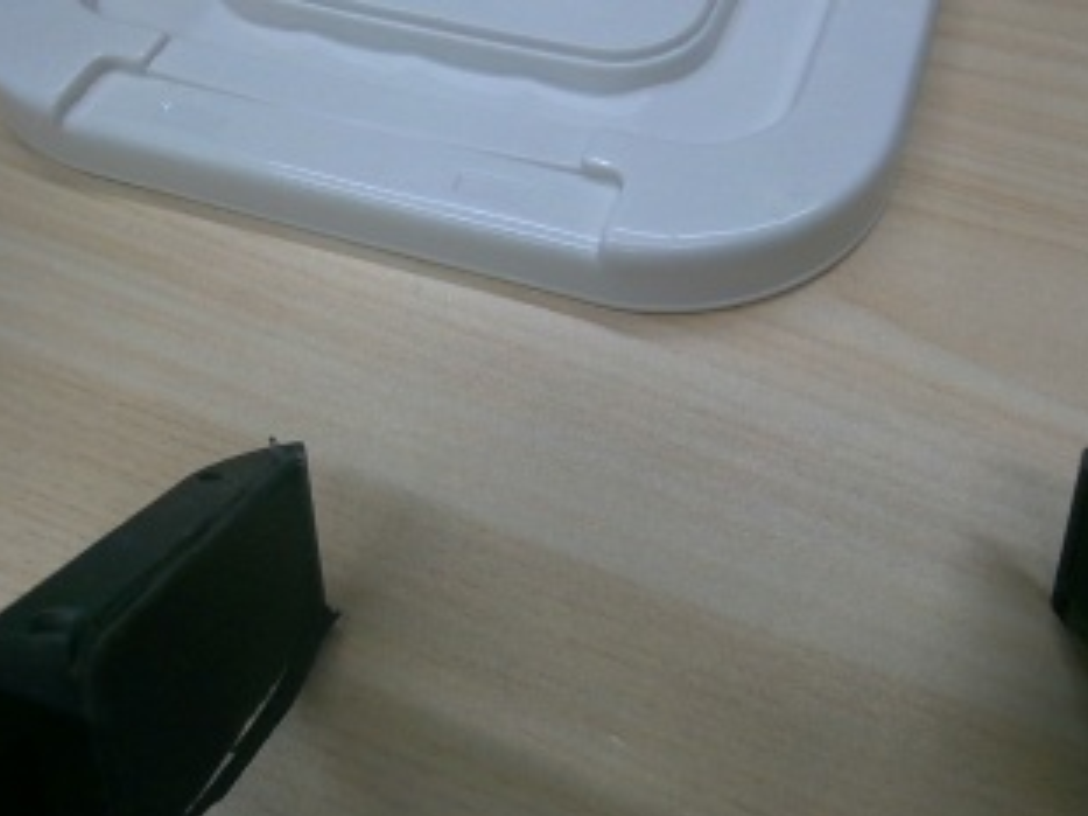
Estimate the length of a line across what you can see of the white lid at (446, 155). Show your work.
True size ≈ 13.9 cm
Edges: (54, 155), (893, 155)
Apparent size = 893 - 54 = 839 px
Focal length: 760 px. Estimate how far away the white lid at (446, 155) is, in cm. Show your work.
Depth = focal length × true size / apparent size = 760 × 13.9 / 839 = 12.6 cm
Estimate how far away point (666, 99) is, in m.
0.130
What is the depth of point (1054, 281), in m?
0.119
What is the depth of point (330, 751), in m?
0.089
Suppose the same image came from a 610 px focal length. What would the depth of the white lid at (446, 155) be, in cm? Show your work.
Depth = focal length × true size / apparent size = 610 × 13.9 / 839 = 10.1 cm
